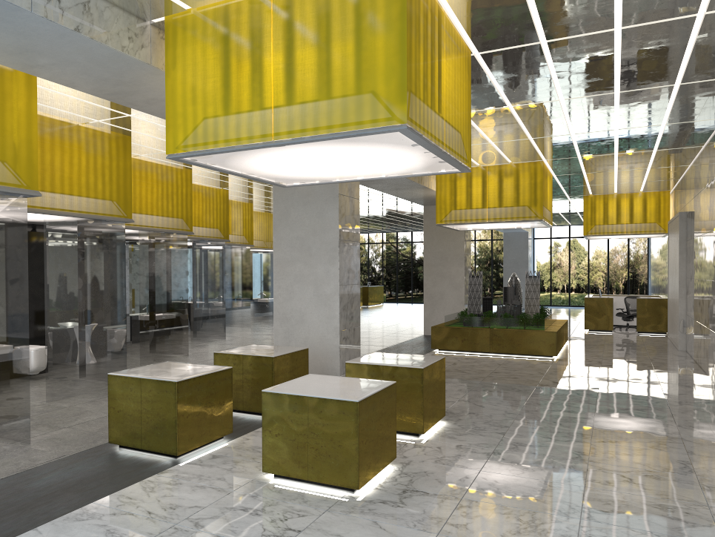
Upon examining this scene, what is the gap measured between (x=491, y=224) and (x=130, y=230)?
37.7 feet

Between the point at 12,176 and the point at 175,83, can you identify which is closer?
the point at 175,83

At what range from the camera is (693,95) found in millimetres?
13536

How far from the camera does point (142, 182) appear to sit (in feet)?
56.0

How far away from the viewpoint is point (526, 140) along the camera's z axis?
1720 centimetres

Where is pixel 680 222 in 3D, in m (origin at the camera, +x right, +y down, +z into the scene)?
(10.29, -1.49, 23.78)

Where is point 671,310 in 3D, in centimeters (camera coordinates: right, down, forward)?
(1140, 160, 2694)

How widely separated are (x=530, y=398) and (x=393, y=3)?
9738mm

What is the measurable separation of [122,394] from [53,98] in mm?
5810

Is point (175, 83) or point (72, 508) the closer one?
point (72, 508)

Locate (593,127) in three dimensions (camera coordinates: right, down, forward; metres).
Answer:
(5.17, -3.18, 15.98)

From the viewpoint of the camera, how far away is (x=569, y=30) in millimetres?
9458

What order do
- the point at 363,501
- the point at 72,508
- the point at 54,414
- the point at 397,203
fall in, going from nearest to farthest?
the point at 72,508
the point at 363,501
the point at 54,414
the point at 397,203

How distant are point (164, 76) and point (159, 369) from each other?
436 centimetres

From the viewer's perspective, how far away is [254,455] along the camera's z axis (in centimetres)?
902

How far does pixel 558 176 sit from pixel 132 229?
15005mm

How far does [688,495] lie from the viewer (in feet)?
28.0

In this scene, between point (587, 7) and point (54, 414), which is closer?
point (587, 7)

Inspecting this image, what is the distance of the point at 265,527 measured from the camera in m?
6.50

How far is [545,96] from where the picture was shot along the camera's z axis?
12963 millimetres

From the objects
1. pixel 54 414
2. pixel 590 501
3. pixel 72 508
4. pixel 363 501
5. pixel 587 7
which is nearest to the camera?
pixel 72 508

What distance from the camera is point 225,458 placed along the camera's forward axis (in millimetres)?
8828

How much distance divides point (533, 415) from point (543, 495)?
4582 millimetres
